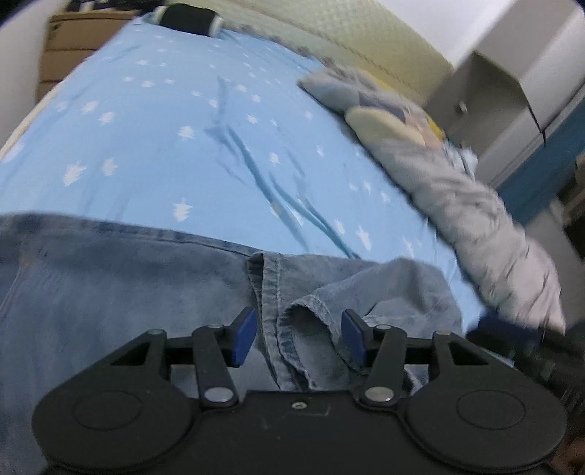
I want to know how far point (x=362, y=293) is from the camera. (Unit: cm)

Approx. 27.7 centimeters

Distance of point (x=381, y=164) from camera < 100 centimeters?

Yes

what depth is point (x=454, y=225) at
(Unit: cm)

Approx. 54.9 centimeters

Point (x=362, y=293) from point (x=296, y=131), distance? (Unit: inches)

Approx. 15.9 inches

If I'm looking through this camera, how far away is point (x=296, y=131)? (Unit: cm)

Approx. 54.2 centimeters

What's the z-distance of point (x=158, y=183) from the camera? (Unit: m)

Approx. 0.293 meters

